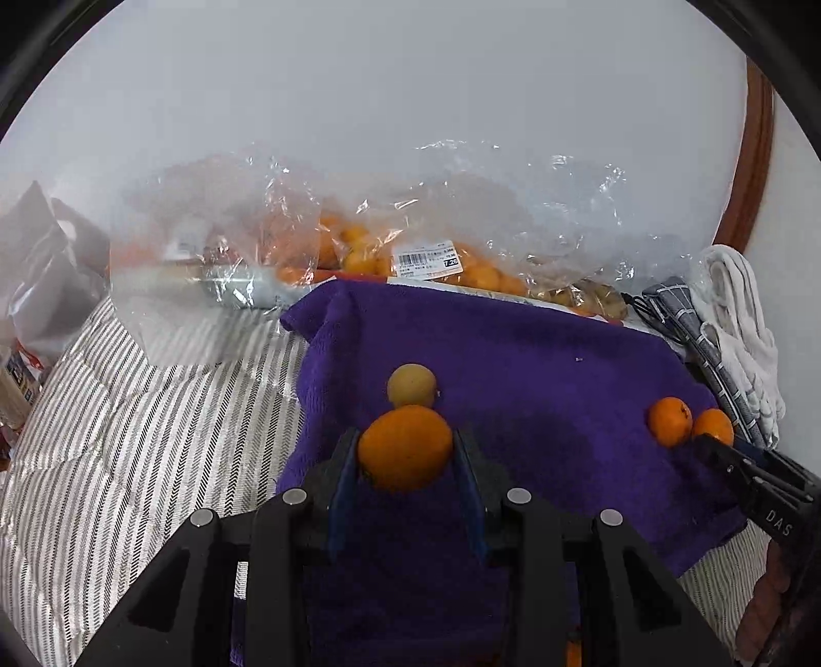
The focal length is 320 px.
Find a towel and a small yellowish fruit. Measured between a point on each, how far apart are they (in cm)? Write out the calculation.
Towel: pixel (539, 369), depth ≈ 22.5 cm
Small yellowish fruit: pixel (411, 384), depth ≈ 16.1 cm
Difference across the image ≈ 9.8 cm
Depth difference = 22.5 − 16.1 = 6.4 cm
Distance = √(difference across the image² + depth difference²) = √(9.8² + 6.4²) = 11.7 cm
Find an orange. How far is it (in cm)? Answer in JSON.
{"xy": [406, 448], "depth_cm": 10.2}
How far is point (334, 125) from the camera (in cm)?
25.5
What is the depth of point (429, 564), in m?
0.115
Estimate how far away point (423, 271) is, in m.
0.263
